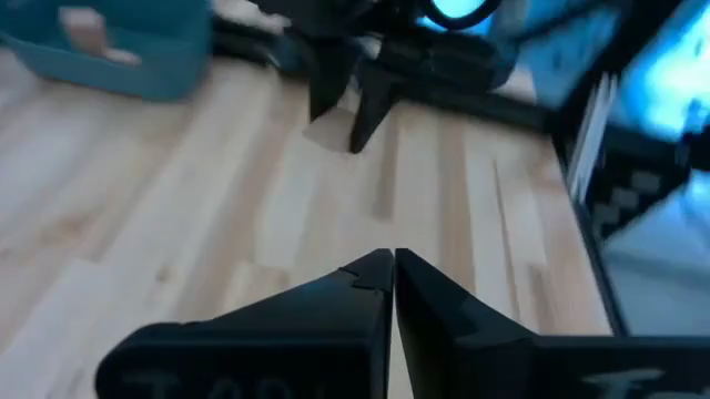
Operator: Range to the spot at 269,26? A rough figure will do. Spell it out.
Robot: Five hundred thirty-seven millimetres.
Operator: How far back from the spot at 446,178 is the spot at 691,181 along the optical axis? A rough figure will do. Spell it out.
Robot: One hundred twenty-three millimetres.
Operator: How much distance separates the camera from the spot at 572,239? A rough figure will do. Spell it out.
Robot: Four hundred nineteen millimetres.
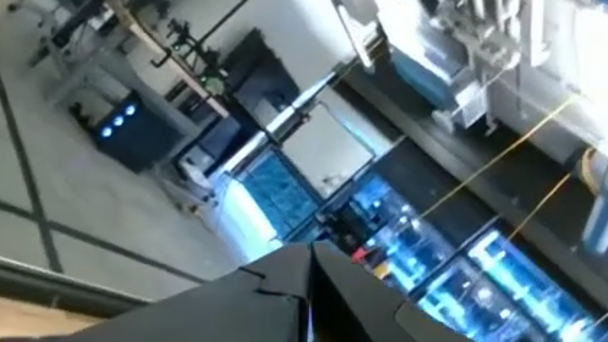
Operator: Range to the spot at 455,316? A rough figure will do. Spell it out.
Robot: Four thousand one hundred fifty-nine millimetres.
Operator: How far back from the spot at 15,139 is the spot at 513,110 along the optical axis? A rough figure will do. Spell it out.
Robot: One thousand nine hundred fifty millimetres.
Operator: How much distance separates the camera from the spot at 48,41? A rough figure will do. Spell it out.
Robot: Three thousand three hundred seventy-three millimetres.
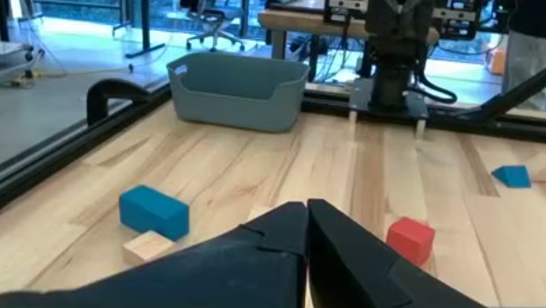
Operator: Range to the spot at 105,16? A rough figure will do. Spell it out.
Robot: Four thousand six hundred eighty-six millimetres.
Operator: How far back from the spot at 472,24 is the spot at 3,70 along the optical axis? A rough figure will do. Spell it out.
Robot: Two thousand nine hundred eighty-eight millimetres.
Operator: How much distance separates the camera from the spot at 45,181? A rough figure will do. Spell it out.
Robot: Four hundred eighty millimetres.
